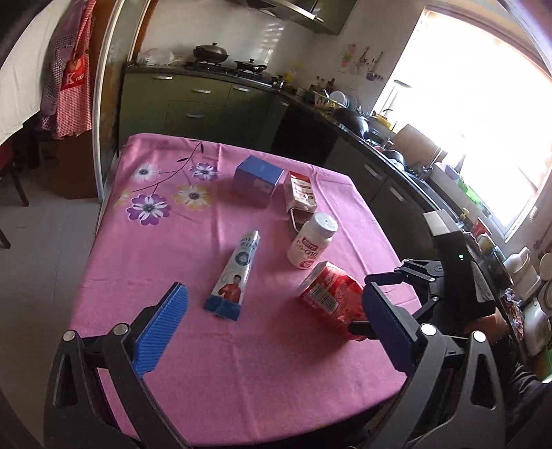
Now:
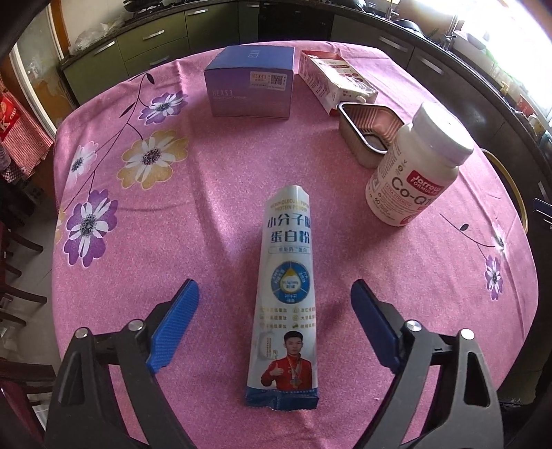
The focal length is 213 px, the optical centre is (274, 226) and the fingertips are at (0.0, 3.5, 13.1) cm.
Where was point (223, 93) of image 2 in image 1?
[240, 183]
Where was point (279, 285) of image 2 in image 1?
[238, 258]
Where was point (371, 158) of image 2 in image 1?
[294, 234]
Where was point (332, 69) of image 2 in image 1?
[299, 188]
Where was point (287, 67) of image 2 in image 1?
[274, 183]
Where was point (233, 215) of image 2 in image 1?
[226, 237]
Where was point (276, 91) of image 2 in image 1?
[264, 192]
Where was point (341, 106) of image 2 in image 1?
[292, 209]
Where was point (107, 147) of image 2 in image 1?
[167, 175]
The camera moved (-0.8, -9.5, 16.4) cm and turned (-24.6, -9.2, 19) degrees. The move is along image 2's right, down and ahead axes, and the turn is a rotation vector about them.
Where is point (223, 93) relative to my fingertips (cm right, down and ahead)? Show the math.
Match in image 1: (240, 183)
Lens distortion: too large to triangulate
Estimated depth ≈ 16.0 cm
Right of the camera ≈ -4.5 cm
Down from the camera ≈ -12.0 cm
From the fingertips = (right, down, depth) − fingertips = (-4.5, -12.0, 16.0) − (0.0, 3.5, 13.1) = (-4.5, -15.5, 2.9) cm
Between the fingers? no
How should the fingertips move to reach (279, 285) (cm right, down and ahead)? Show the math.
Match in image 1: (238, 258)
Lens distortion: small
With the camera's turn undone = (238, 258) rotated by (24.6, 9.2, -19) degrees = (269, 171)
Disparity in y = 171 − 285 = -114 px
Pixels from centre = 171 − 226 = -55 px
Depth = (focal length × move down − pixels from centre × move ahead) ÷ disparity = (213 × (-9.5) − (-55) × 16.4) ÷ (-114) = (-2023.5 − (-902)) ÷ (-114) = -1121.5 ÷ (-114) = 9.8 cm
Right of the camera = (x − centre x) × depth ÷ focal length = (279 − 274) × 9.8 ÷ 213 = 0.2 cm
Down from the camera = (y − centre y) × depth ÷ focal length = (285 − 226) × 9.8 ÷ 213 = 2.7 cm
From the fingertips = (right, down, depth) − fingertips = (0.2, 2.7, 9.8) − (0.0, 3.5, 13.1) = (0.2, -0.8, -3.3) cm
Between the fingers? maybe
